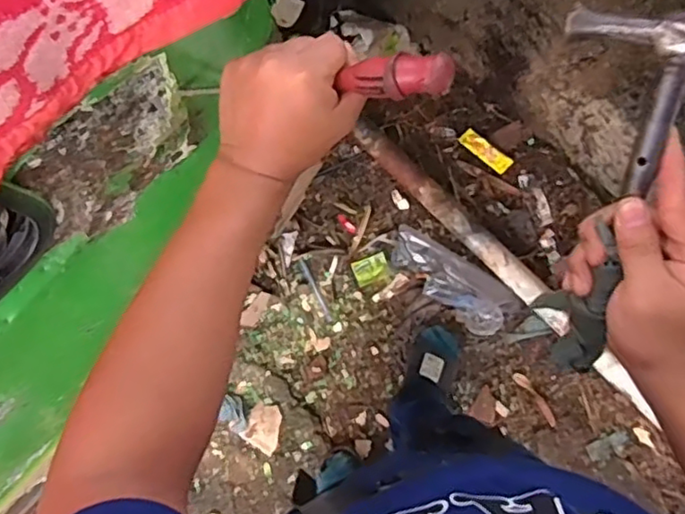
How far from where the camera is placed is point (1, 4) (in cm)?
31.9

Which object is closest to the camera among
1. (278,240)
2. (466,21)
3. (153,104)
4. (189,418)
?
(189,418)

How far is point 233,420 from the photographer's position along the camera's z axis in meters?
1.361

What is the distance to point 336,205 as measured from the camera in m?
1.455

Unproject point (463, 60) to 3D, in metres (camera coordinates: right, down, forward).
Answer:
(0.267, -0.441, 1.428)

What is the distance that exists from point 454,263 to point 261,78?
3.388ft

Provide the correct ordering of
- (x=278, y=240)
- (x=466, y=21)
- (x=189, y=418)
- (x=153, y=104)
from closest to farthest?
1. (x=189, y=418)
2. (x=153, y=104)
3. (x=466, y=21)
4. (x=278, y=240)

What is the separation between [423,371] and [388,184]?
0.416 m

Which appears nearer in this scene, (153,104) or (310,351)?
(153,104)

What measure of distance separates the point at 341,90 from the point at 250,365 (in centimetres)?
108.3

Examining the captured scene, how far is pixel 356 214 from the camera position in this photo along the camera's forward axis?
145.1 cm

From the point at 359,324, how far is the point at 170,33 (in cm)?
108.1

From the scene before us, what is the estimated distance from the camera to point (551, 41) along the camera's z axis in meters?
1.186

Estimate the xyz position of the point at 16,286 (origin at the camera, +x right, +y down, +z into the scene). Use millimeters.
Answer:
(-270, 24, 505)

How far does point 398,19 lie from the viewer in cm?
146.9

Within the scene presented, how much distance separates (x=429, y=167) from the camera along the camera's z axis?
1.441 metres

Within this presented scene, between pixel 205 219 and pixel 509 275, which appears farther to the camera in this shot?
pixel 509 275

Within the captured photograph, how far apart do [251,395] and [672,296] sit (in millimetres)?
1106

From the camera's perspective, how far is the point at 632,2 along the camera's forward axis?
3.158 feet

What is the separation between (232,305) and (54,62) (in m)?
0.184

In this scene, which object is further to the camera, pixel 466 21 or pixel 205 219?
pixel 466 21

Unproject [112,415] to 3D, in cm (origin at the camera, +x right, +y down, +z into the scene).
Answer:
(-12.5, 8.6, 33.6)

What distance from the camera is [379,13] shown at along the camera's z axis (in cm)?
148.8
